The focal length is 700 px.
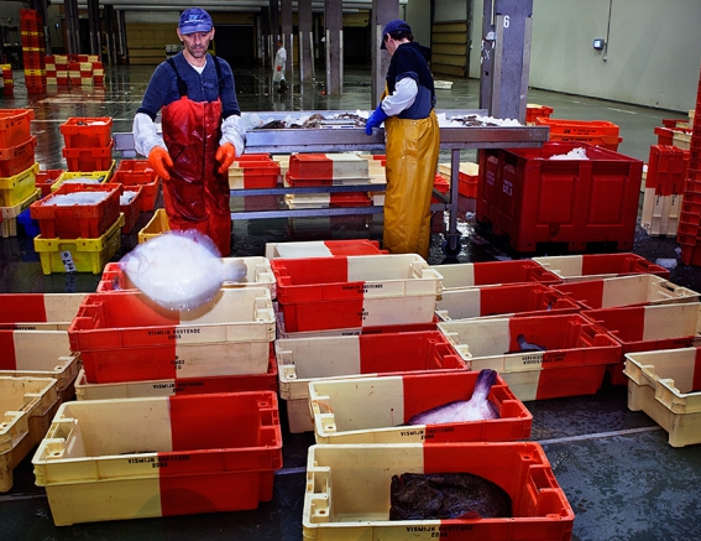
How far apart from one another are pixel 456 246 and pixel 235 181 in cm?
241

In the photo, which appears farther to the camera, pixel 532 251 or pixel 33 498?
pixel 532 251

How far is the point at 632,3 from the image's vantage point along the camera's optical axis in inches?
671

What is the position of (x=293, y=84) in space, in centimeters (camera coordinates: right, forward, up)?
(-198, 2435, 643)

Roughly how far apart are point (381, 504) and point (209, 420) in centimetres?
86

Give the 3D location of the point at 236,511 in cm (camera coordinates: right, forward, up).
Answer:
(-47, 288, -100)

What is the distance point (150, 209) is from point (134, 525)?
17.8 ft

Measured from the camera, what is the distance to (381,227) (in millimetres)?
7349

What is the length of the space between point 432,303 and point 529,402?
746mm

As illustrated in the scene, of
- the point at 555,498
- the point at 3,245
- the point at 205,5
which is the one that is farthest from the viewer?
the point at 205,5

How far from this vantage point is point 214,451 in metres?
2.67

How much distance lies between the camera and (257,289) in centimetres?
371

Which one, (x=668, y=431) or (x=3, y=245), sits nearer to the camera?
(x=668, y=431)

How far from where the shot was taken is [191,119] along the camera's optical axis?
162 inches

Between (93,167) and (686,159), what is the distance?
246 inches

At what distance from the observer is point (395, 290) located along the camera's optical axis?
3.85 meters

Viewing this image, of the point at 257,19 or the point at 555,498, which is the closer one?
the point at 555,498

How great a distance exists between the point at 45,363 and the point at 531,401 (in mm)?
2647

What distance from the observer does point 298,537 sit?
274 centimetres

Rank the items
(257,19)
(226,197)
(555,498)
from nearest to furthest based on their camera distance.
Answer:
(555,498) → (226,197) → (257,19)

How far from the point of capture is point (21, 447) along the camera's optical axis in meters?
3.12

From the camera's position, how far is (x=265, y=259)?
429 cm

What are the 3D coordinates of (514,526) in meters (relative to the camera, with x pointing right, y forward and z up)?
(0.54, 2.32, -0.84)
